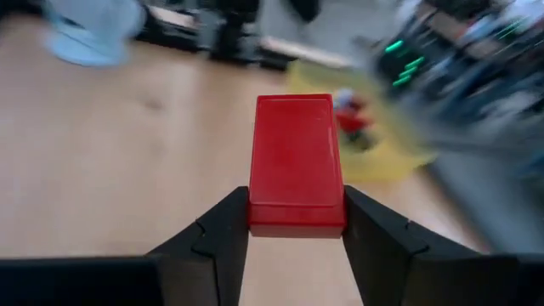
Does the width of the red block at column 297, row 209 exceed 5 cm? Yes or no?
=> no
How far is the red block at column 297, row 209 from where the picture was taken, in centimetres? A rough figure will do.
=> approximately 10 cm
